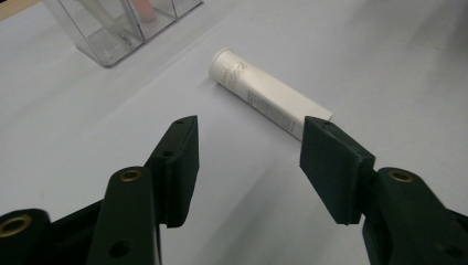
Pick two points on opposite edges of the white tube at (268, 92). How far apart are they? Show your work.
Physical size ≈ 2.4 cm
Opposite edges: (258, 109), (277, 79)
Size in the image = √((277 - 258)² + (109 - 79)²) = 36 px
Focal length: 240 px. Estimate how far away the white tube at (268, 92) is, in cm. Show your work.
Distance = focal length · physical size / size in the image = 240 · 2.4 / 36 = 16.0 cm
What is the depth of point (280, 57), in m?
0.20
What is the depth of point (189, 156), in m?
0.09
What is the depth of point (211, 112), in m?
0.18
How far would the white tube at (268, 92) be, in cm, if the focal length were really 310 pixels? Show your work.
Distance = focal length · physical size / size in the image = 310 · 2.4 / 36 = 20.7 cm
